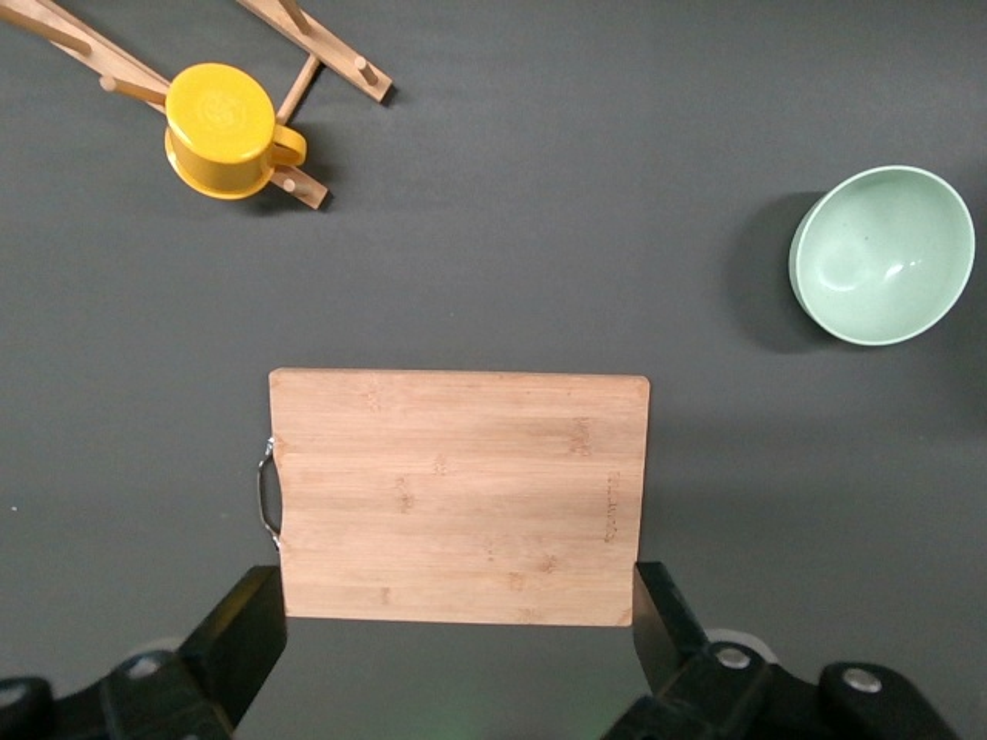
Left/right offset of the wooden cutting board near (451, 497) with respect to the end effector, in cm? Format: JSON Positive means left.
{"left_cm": 3.3}
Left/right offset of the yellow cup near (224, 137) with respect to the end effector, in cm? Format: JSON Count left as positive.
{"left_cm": 17.1}
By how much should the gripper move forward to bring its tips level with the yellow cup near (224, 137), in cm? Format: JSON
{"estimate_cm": 24.5}
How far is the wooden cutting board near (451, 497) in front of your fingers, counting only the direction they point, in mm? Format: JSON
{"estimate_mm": 368}
